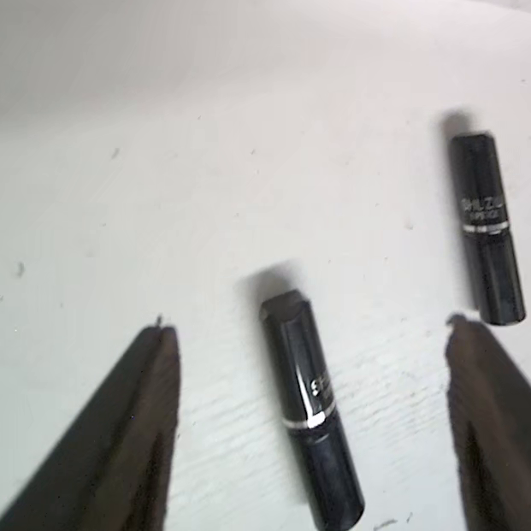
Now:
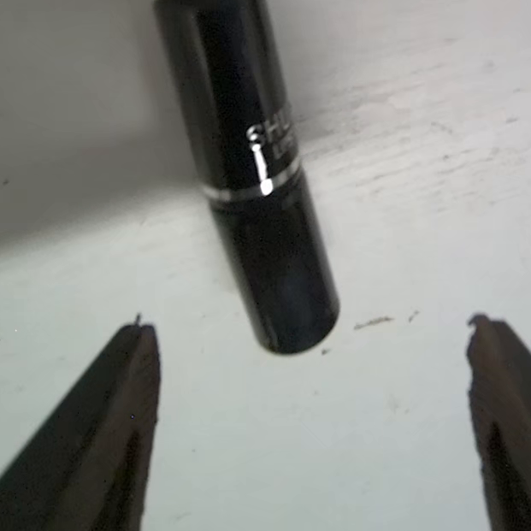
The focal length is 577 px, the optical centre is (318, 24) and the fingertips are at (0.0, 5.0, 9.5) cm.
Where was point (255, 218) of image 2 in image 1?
[314, 439]
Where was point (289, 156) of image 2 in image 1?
[329, 399]
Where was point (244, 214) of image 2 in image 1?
[308, 437]
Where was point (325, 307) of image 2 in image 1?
[356, 499]
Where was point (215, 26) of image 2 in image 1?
[292, 330]
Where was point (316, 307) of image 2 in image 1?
[351, 499]
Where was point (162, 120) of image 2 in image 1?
[262, 386]
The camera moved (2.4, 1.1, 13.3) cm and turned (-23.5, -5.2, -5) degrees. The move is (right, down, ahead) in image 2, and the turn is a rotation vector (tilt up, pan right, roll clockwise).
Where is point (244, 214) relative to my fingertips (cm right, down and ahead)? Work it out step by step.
Same point in image 1: (308, 437)
Lens distortion: small
Corrected for the turn = (308, 437) rotated by (23.5, 5.2, 5) degrees = (338, 148)
Shift in x = 338 − 244 = 94 px
Pixels from centre = 338 − 318 = 20 px
Depth = (focal length × move right − pixels from centre × move ahead) ÷ shift = (577 × 2.4 − 20 × 13.3) ÷ 94 = (1384.8 − 266) ÷ 94 = 1118.8 ÷ 94 = 11.9 cm
Right of the camera ≈ -1.5 cm
Down from the camera ≈ 3.6 cm
Offset = (right, down, depth) − fingertips = (-1.5, 3.6, 11.9) − (0.0, 5.0, 9.5) = (-1.5, -1.4, 2.4) cm
Would closing now pinch that exact spot? no
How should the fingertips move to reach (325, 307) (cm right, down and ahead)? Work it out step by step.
Same point in image 1: (356, 499)
Lens distortion: small, but non-square pixels can throw off triangulation
Depth ≈ 12.0 cm
Right of the camera ≈ 0.1 cm
Down from the camera ≈ 5.5 cm
Offset = (right, down, depth) − fingertips = (0.1, 5.5, 12.0) − (0.0, 5.0, 9.5) = (0.1, 0.5, 2.5) cm
Would closing now pinch that exact spot? no
